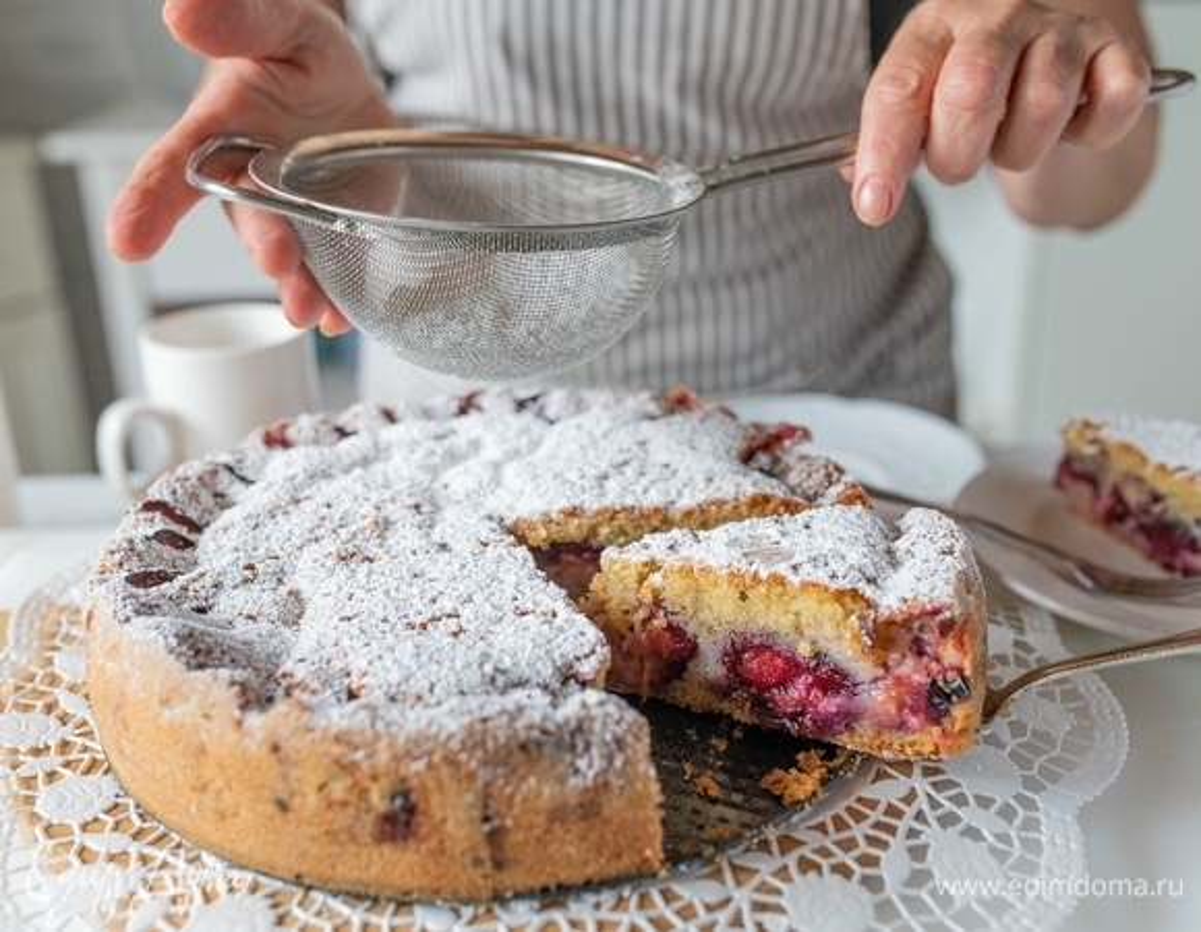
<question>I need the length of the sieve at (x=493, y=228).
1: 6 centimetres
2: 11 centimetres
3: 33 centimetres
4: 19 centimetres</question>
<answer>3</answer>
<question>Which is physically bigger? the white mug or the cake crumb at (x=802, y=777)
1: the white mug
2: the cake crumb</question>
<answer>1</answer>
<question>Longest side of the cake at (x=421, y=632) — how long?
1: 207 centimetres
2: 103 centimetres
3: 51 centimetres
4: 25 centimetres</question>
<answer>4</answer>
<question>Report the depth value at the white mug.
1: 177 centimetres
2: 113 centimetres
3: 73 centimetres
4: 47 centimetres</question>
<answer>3</answer>
